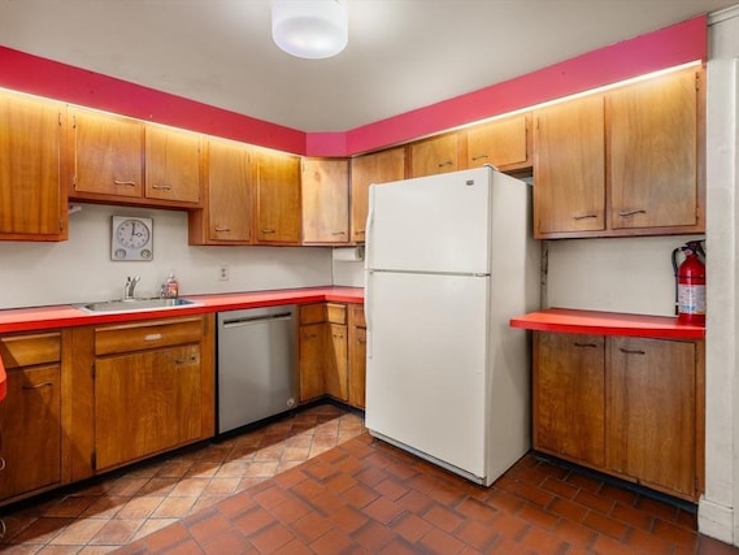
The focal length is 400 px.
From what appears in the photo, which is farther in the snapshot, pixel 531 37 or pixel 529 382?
pixel 529 382

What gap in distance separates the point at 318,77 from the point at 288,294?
1.64 m

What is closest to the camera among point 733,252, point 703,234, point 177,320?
point 733,252

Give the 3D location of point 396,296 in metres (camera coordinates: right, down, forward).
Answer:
(0.17, 0.12, 2.52)

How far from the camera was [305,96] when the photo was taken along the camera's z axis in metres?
2.75

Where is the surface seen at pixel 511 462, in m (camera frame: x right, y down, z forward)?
(0.83, 1.08, 2.34)

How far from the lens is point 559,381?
7.58ft

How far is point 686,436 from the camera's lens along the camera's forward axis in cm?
190

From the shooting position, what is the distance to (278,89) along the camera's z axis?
8.62 feet

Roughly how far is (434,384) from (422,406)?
17 centimetres

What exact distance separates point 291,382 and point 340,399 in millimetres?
440

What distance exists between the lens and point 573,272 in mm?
2572

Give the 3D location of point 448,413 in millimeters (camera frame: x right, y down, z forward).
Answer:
(449, 772, 2261)

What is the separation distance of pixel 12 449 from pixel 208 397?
3.15ft

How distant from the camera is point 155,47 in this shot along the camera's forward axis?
6.88ft

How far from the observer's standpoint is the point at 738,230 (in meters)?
1.73

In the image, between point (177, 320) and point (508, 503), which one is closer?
point (508, 503)

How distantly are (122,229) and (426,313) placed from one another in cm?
217

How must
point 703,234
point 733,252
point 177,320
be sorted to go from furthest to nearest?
1. point 177,320
2. point 703,234
3. point 733,252

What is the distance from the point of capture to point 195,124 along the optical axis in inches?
111

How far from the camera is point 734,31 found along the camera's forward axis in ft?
5.78

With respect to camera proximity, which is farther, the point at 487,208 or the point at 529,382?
the point at 529,382

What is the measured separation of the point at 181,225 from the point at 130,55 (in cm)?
125
